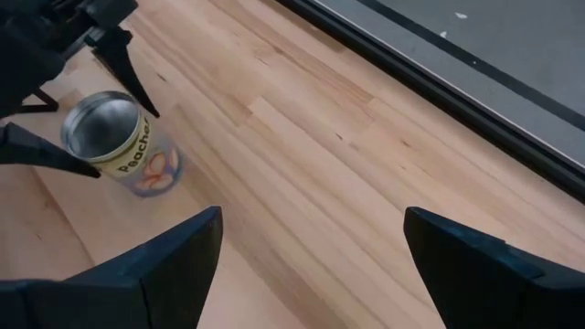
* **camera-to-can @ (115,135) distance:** 244 mm
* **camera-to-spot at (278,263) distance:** 285 mm
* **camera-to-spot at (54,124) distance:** 370 mm
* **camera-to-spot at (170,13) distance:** 444 mm
